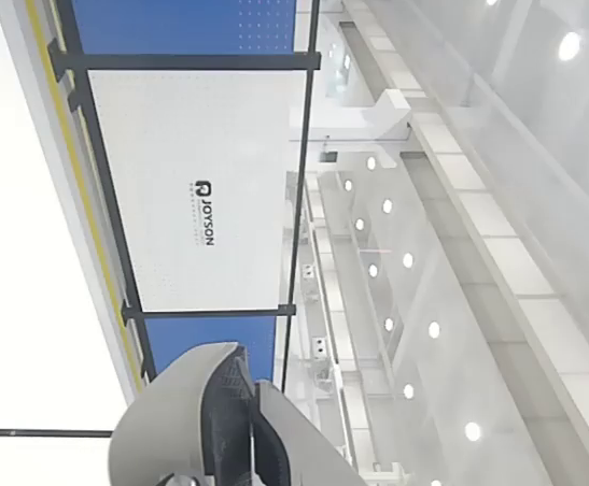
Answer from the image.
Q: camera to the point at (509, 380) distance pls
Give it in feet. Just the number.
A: 12.6
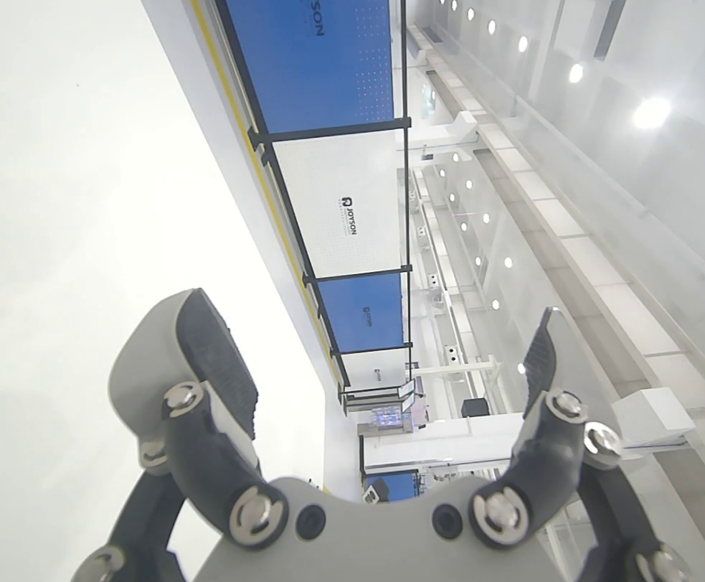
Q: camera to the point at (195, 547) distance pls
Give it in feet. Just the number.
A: 1.1
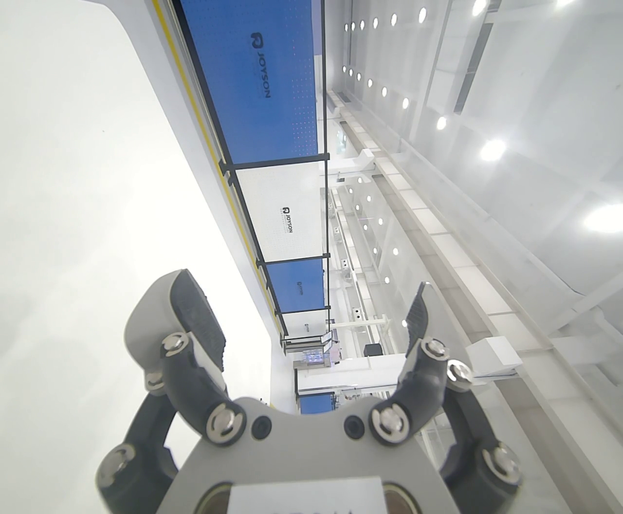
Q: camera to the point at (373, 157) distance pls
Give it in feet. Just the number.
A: 16.2
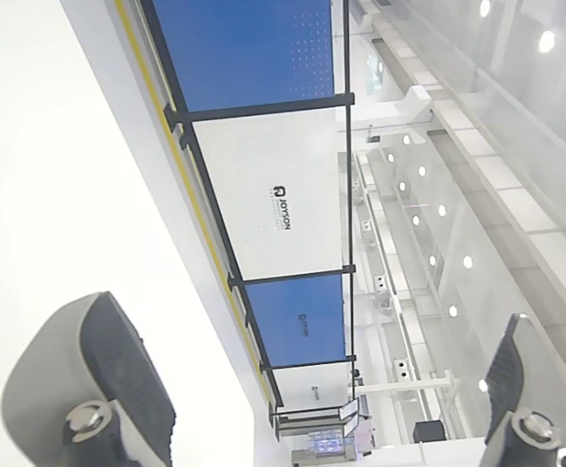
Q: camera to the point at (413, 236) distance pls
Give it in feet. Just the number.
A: 19.5
